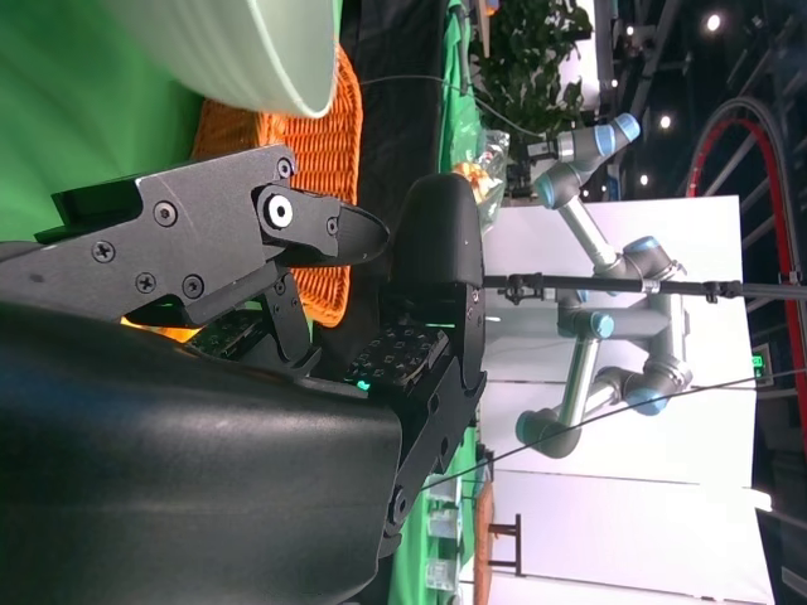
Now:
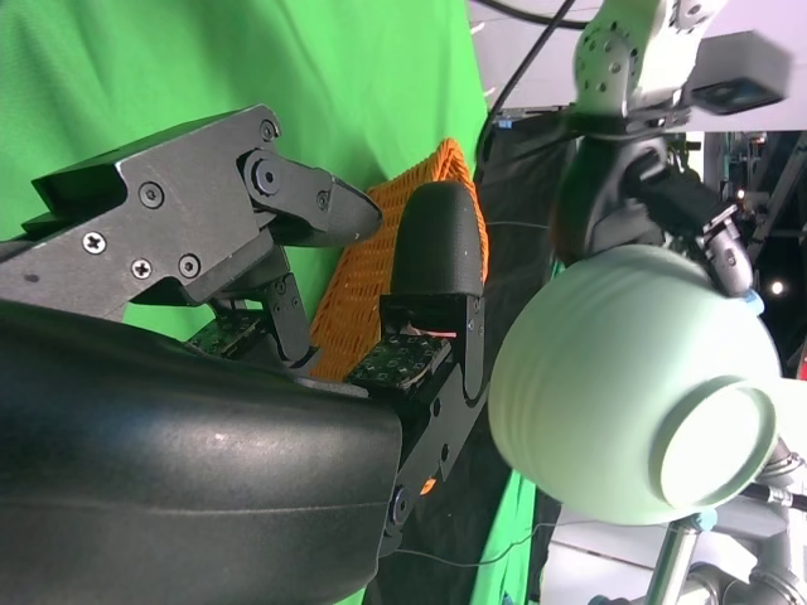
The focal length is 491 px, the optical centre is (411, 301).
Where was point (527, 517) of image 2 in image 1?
hidden
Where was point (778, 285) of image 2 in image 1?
[666, 119]
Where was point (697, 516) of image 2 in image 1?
[598, 326]
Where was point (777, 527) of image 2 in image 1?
[662, 324]
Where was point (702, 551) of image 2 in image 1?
[606, 357]
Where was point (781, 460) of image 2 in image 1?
[664, 269]
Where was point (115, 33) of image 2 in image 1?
out of view
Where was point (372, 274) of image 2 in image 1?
[234, 118]
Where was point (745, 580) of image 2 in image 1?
[640, 371]
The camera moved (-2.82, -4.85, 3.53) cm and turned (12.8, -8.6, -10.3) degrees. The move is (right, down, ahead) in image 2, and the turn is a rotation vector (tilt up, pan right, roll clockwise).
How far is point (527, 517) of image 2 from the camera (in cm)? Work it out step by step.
In image 1: hidden, so can't triangulate
Depth by eye ≈ 94.7 cm
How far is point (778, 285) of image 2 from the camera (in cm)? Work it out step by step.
In image 1: (666, 119)
Lens distortion: small
Corrected for the turn = (666, 119) rotated by (-12.8, 8.6, 10.3) degrees = (774, 281)
Shift in x = 774 − 778 = -4 px, too small to triangulate
Depth by eye ≈ 437.7 cm
